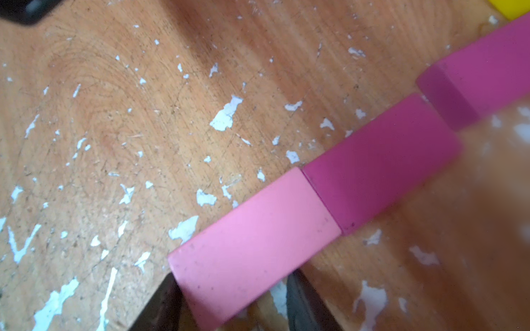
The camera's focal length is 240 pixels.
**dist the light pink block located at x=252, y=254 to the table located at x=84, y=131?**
0.102m

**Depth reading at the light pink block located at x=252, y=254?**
0.091m

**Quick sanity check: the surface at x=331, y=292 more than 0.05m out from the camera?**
yes

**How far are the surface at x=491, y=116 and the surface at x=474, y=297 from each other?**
0.078m

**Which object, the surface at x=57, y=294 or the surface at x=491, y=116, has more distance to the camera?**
the surface at x=491, y=116

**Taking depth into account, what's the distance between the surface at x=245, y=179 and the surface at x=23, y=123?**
0.123m

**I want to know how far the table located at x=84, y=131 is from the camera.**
0.114m

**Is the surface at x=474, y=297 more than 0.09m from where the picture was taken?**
yes

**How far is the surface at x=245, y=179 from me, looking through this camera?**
0.113m

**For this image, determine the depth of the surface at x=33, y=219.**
0.103m

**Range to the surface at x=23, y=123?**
0.112m

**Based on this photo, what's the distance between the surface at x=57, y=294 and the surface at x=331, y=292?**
0.117m

